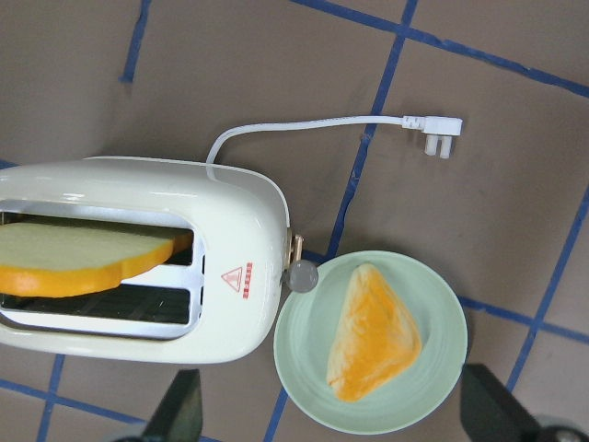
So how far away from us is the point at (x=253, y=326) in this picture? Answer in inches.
Looks like 11.5 inches.
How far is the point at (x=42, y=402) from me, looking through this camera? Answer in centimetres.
About 47.1 centimetres.
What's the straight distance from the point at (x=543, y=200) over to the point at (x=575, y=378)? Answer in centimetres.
Somewhere around 20.6 centimetres.
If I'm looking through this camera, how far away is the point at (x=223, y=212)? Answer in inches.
It's 11.0 inches away.
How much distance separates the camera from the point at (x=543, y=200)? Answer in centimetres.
Around 43.4 centimetres.
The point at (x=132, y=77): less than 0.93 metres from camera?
yep
